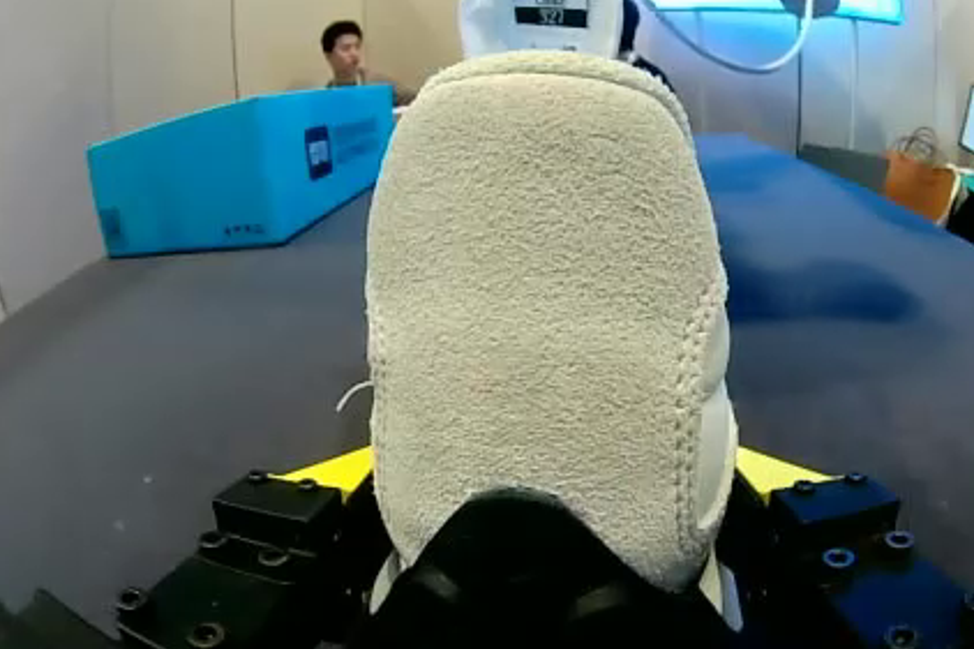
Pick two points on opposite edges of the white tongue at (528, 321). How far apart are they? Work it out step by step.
Real size ~ 5.8 cm
Edge pixels: (371, 327), (724, 315)
Size in pixels = sqrt((724 - 371)**2 + (327 - 315)**2) = 353 px
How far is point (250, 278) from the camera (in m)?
0.33
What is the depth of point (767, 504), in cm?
8.5
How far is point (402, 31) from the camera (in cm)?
233.6
